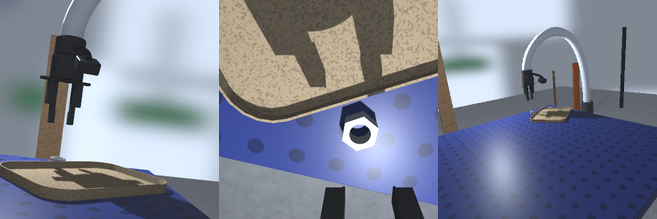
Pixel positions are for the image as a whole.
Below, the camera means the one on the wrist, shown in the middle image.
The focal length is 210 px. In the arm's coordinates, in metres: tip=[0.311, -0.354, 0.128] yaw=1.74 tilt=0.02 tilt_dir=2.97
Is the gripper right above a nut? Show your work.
Nut: at (362, 139)
Spot straight below the gripper: (362, 134)
Gap right in the picture ≈ 0.000 m
Gap up in the picture ≈ -0.002 m
Picture right, in the arm's axes = (cos(yaw), sin(yaw)) = (cos(1.74), sin(1.74)) = (-0.168, 0.986)
Picture up, in the arm's axes = (-sin(yaw), cos(yaw)) = (-0.986, -0.168)
Move = gap right * picture right + gap up * picture up = 0.000 * (-0.168, 0.986) + (-0.002) * (-0.986, -0.168) = (0.002, 0.000) m
Target = tip + move = (0.311, -0.354) + (0.002, 0.000) = (0.313, -0.354) m
Length of the move = sqrt(0.002^2 + 0.000^2) = 0.002 m
Lined up (within 0.02 m)? 0.002 < 0.02, so yes
